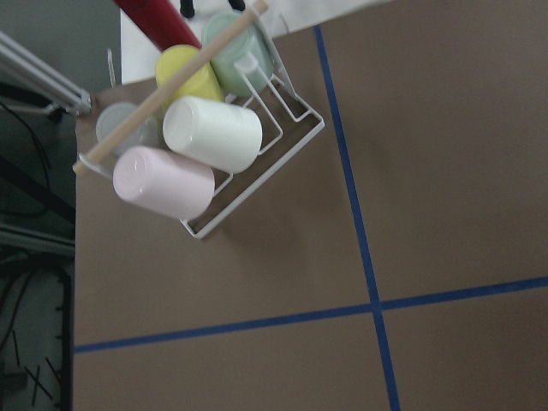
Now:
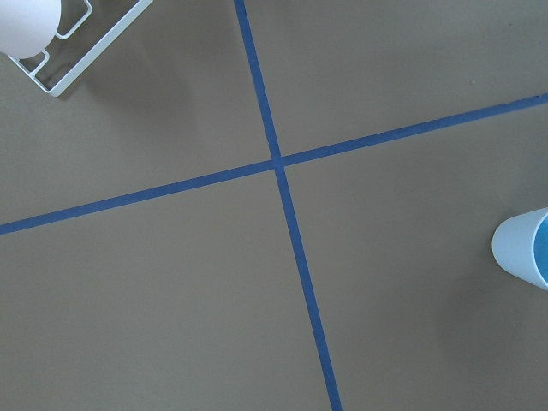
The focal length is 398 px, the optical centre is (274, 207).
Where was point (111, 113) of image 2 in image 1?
[239, 254]
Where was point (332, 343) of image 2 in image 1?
out of view
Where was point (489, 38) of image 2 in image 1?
out of view
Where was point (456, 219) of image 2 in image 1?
out of view
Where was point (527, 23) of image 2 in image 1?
out of view
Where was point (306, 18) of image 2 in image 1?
[404, 182]
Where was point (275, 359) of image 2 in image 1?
out of view
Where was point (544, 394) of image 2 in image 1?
out of view
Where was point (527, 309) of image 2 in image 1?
out of view
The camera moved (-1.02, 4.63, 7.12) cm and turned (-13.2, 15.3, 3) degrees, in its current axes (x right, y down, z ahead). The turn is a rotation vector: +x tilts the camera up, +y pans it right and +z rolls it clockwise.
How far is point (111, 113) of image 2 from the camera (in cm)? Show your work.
Match in image 1: (239, 254)
Lens distortion: small
Corrected for the turn = (239, 254) rotated by (13.2, -15.3, -3) degrees = (127, 166)
Parallax in y = 166 - 113 = 53 px
Pixels from centre = 166 - 207 = -41 px
Depth = (focal length * move down - pixels from centre * move ahead) / parallax = (398 * 4.63 - (-41) * 7.12) / 53 = (1842.74 - (-291.92)) / 53 = 2134.66 / 53 = 40.3 cm
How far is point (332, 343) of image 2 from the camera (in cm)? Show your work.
Match in image 1: out of view, so can't triangulate
Depth ~ 38.9 cm
